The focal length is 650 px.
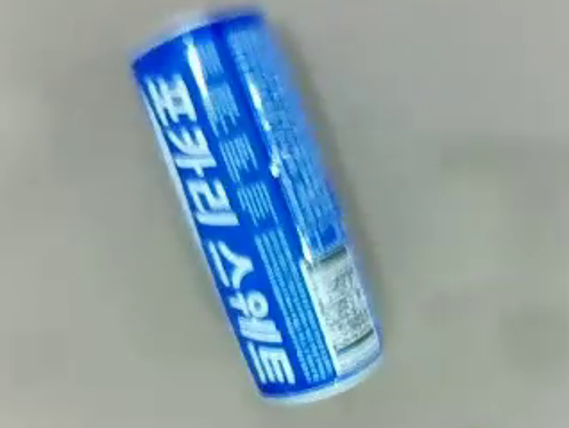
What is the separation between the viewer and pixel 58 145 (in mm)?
266

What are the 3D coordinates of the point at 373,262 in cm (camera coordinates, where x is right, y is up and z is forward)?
(3.6, -1.9, 25.6)

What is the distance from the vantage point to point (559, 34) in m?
0.23

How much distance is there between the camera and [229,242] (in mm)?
208

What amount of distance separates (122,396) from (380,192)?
0.15 m

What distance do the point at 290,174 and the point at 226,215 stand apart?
0.03m

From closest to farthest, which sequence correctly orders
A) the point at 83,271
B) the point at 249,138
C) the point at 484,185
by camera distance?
1. the point at 249,138
2. the point at 484,185
3. the point at 83,271

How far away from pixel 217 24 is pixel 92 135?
9.2cm

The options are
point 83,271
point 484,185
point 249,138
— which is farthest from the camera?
point 83,271

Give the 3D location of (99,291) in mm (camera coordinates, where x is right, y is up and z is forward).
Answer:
(-82, -33, 273)

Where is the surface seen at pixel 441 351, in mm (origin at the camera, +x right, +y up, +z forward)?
(65, -57, 258)

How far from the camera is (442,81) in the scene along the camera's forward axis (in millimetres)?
243

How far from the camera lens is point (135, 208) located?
0.27 metres

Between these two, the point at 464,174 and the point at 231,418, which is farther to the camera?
the point at 231,418

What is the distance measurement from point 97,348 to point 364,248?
0.417ft

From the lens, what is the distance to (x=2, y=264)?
10.92 inches

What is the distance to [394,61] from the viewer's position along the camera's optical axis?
244 millimetres

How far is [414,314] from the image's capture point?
25.7 cm

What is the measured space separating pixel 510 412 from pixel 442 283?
67 mm

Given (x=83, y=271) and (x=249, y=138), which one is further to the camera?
(x=83, y=271)

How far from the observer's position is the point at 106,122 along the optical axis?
0.26 m
